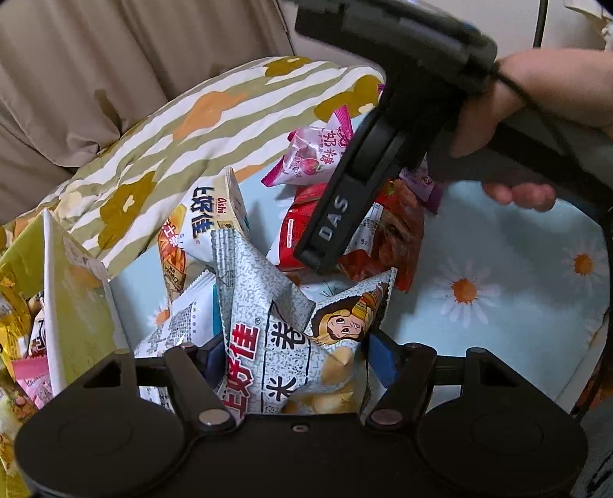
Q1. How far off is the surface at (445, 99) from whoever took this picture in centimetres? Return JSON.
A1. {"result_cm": 9.7}

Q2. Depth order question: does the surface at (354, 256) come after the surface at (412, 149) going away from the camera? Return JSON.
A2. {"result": true}

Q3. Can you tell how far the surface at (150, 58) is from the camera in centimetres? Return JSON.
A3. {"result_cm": 95.6}

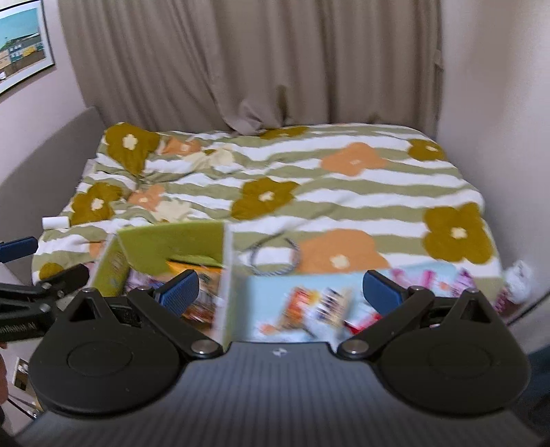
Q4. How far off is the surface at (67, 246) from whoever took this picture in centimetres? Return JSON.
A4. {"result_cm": 68.6}

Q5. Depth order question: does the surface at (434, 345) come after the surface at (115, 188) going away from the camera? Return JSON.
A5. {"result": false}

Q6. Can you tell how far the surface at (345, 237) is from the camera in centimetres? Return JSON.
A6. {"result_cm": 74.2}

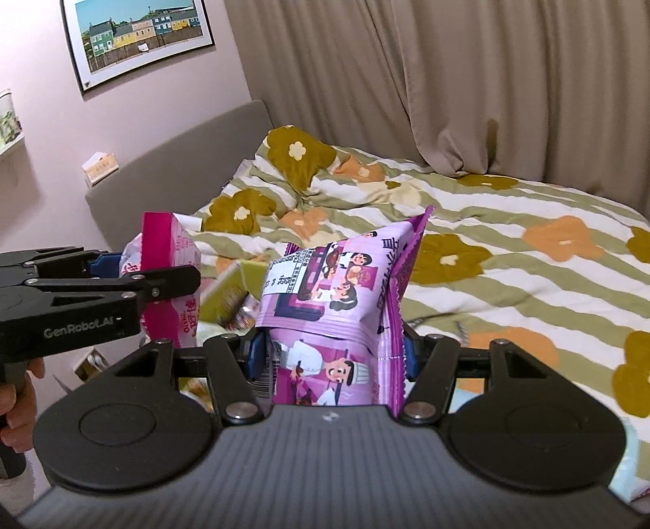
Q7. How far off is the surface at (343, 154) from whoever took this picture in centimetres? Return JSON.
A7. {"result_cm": 122.8}

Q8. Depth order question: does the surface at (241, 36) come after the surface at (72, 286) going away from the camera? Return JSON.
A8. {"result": true}

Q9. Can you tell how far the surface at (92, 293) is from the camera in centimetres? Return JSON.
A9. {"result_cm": 10.0}

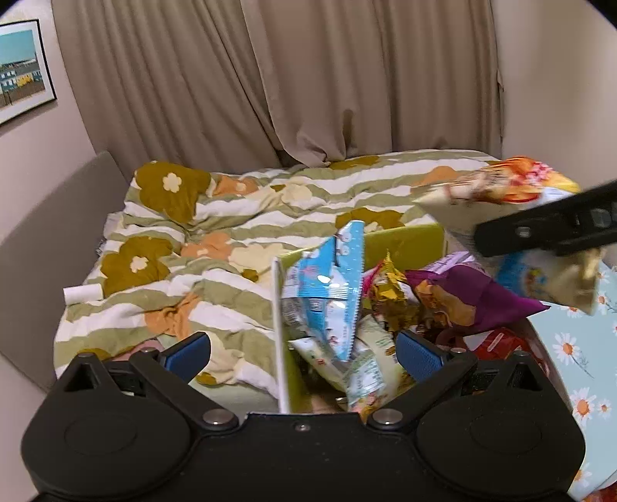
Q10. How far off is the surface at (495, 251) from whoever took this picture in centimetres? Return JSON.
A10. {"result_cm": 11.8}

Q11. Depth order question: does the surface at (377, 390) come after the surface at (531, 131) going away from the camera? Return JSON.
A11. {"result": false}

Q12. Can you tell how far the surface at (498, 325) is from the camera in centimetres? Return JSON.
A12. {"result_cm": 20.3}

